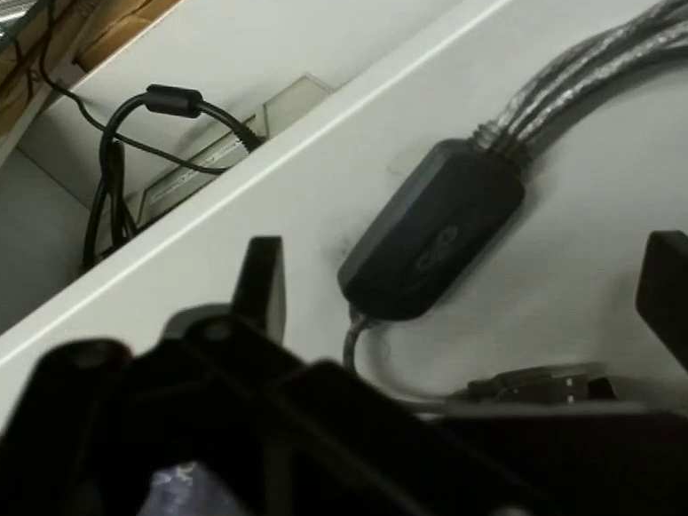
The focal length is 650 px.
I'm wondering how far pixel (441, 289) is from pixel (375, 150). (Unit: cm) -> 4 centimeters
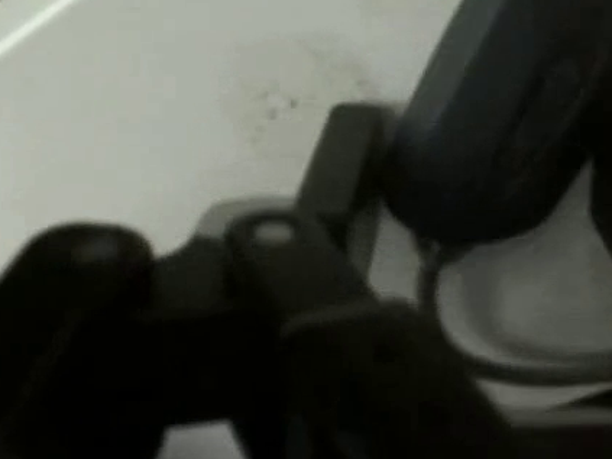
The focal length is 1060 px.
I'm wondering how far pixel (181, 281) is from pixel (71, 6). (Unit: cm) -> 5 centimeters
